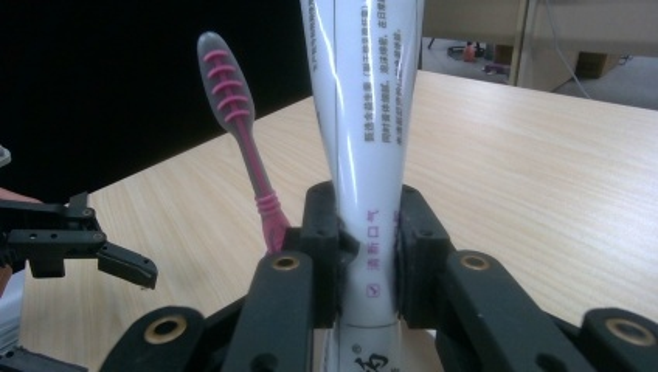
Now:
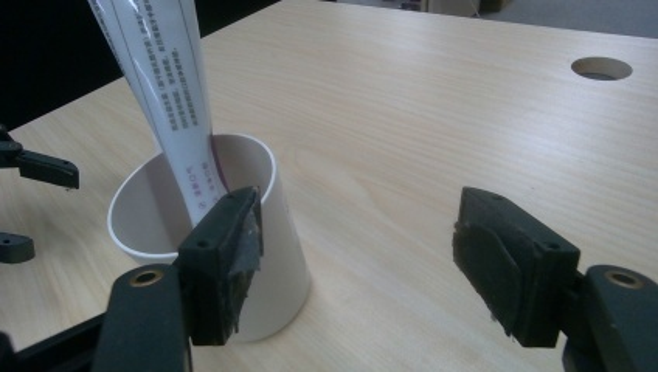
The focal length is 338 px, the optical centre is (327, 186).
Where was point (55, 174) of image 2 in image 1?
[133, 273]
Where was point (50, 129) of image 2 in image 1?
[139, 191]
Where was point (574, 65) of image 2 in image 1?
out of view
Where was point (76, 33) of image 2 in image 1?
[180, 91]
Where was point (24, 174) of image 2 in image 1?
[101, 268]
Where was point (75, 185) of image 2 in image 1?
[151, 286]
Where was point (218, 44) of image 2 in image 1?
[313, 111]
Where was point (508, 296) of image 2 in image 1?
on the gripper
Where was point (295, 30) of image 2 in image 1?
hidden
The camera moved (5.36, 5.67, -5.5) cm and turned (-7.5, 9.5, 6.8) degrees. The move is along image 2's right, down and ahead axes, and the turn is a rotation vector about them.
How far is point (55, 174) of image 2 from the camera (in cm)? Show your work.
Match in image 1: (133, 273)
Lens distortion: small
Without the rotation = (133, 273) rotated by (7.5, -9.5, -6.8) degrees = (69, 262)
Parallax in y = 262 − 174 = 88 px
Pixels from centre = 262 − 186 = 76 px
Depth = (focal length × move down − pixels from centre × move ahead) / parallax = (338 × 5.67 − 76 × (-5.5)) / 88 = (1916.46 − (-418)) / 88 = 2334.46 / 88 = 26.5 cm
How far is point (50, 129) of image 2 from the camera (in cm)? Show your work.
Match in image 1: (139, 191)
Lens distortion: small
Without the rotation = (139, 191) rotated by (7.5, -9.5, -6.8) degrees = (56, 173)
Parallax in y = 173 − 129 = 44 px
Pixels from centre = 173 − 186 = -13 px
Depth = (focal length × move down − pixels from centre × move ahead) / parallax = (338 × 5.67 − (-13) × (-5.5)) / 44 = (1916.46 − 71.5) / 44 = 1844.96 / 44 = 41.9 cm
